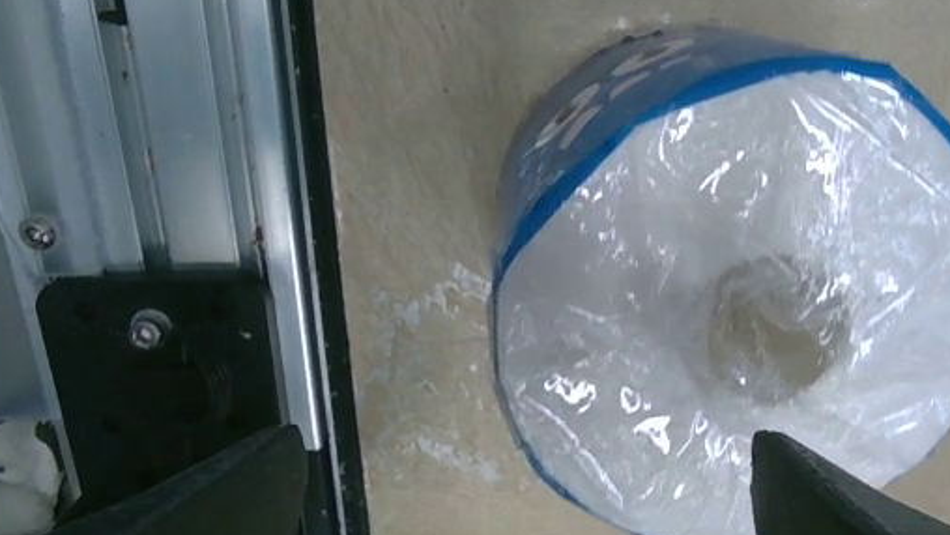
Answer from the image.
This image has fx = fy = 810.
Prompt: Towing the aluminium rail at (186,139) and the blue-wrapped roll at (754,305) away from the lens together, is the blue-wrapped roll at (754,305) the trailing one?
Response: Yes

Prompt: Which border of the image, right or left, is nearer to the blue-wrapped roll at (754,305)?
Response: Right

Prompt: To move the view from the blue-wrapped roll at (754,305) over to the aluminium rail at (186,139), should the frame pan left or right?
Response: Left

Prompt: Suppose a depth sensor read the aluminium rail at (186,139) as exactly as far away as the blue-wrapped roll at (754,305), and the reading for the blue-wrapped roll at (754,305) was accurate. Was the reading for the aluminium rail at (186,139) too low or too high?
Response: Too low

